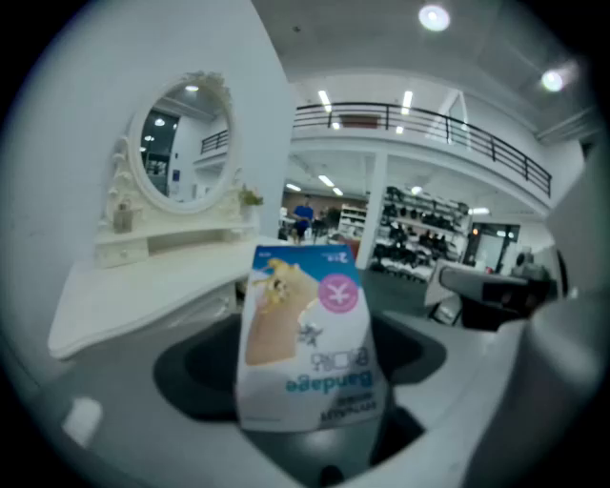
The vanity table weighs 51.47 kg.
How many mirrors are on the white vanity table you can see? One mirror
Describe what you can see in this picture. A printed bandage packet is held upside down in front of me in a large white room with a white vanity table, an oval mirror, stocked shelves and a railed balcony above.
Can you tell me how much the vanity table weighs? The vanity table weighs 51.47 kg.
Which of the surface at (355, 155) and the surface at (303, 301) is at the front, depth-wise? the surface at (303, 301)
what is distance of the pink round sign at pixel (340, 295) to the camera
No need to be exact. 0.1 m
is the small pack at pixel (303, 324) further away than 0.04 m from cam yes
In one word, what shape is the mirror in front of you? Oval
